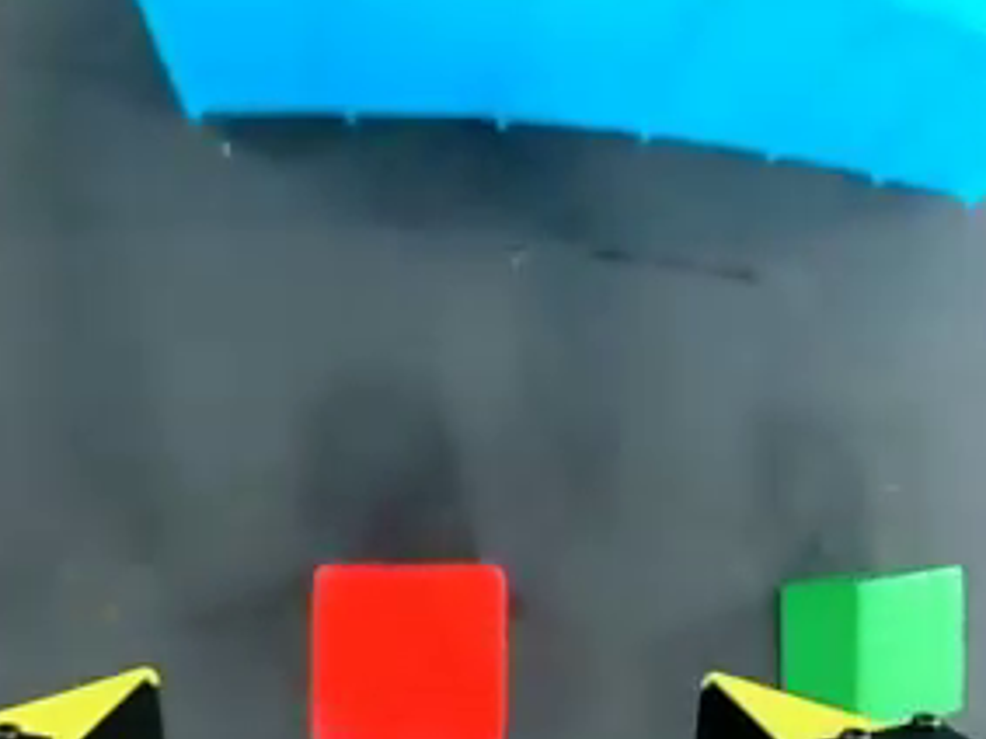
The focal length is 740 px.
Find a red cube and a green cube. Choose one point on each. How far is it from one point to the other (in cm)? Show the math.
Red cube: at (409, 639), depth ≈ 10.9 cm
Green cube: at (872, 643), depth ≈ 11.3 cm
Difference across the image ≈ 8.5 cm
Depth difference = 11.3 - 10.9 = 0.4 cm
Total distance = sqrt(difference across the image^2 + depth difference^2) = sqrt(8.5^2 + 0.4^2) = 8.5 cm
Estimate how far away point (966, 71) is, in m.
0.11
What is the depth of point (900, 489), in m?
0.15
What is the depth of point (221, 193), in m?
0.15
